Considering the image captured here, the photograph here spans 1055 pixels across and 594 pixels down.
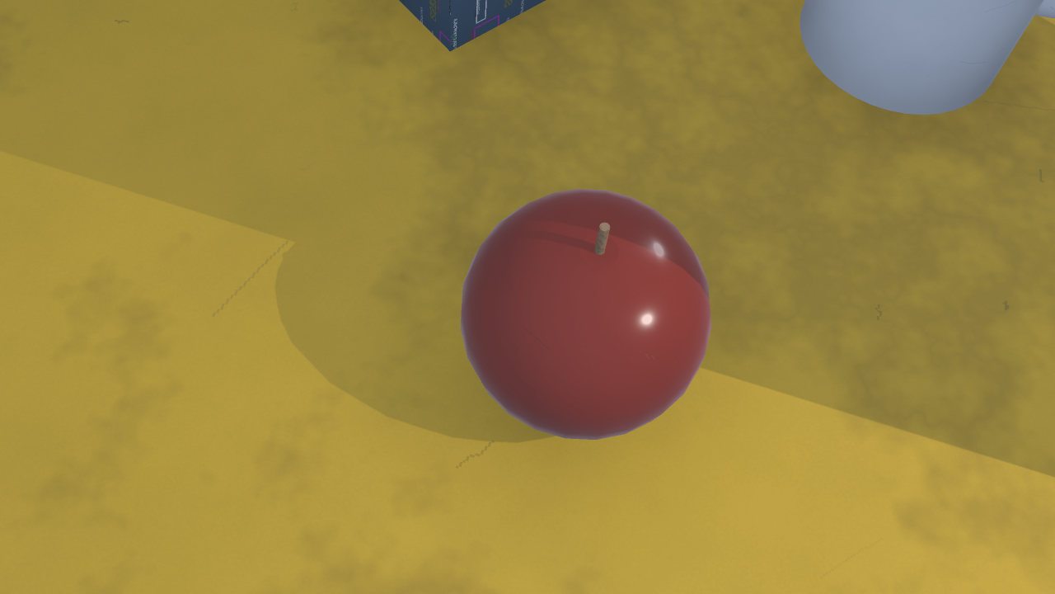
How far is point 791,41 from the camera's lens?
0.393 metres

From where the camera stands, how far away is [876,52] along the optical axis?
0.363 metres

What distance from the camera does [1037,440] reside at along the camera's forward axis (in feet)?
1.044

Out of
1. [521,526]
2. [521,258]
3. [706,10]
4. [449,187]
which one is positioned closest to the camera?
[521,258]

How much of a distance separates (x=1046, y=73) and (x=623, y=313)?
0.737 ft

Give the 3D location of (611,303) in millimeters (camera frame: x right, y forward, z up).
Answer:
(20, 262, -1)

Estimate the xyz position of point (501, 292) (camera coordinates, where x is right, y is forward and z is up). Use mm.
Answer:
(-6, 270, 1)

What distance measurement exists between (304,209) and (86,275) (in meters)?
0.066

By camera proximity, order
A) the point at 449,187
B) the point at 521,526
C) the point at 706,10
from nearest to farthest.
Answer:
the point at 521,526 < the point at 449,187 < the point at 706,10

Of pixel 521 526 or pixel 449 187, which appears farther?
pixel 449 187

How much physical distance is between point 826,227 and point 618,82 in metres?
0.086

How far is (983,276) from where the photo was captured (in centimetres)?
34.6

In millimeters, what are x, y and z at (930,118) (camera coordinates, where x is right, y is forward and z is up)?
(138, 379, 61)

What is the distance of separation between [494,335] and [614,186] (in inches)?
4.00

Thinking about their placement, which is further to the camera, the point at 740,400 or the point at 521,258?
the point at 740,400

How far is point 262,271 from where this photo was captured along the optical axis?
1.080ft

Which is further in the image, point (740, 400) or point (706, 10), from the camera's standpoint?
point (706, 10)

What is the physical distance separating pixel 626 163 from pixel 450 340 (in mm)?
87

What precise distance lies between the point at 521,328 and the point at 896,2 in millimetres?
173

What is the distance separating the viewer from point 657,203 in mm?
352

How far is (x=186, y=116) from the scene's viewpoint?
1.172ft

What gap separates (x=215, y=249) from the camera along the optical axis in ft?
1.090

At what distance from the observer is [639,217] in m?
0.278
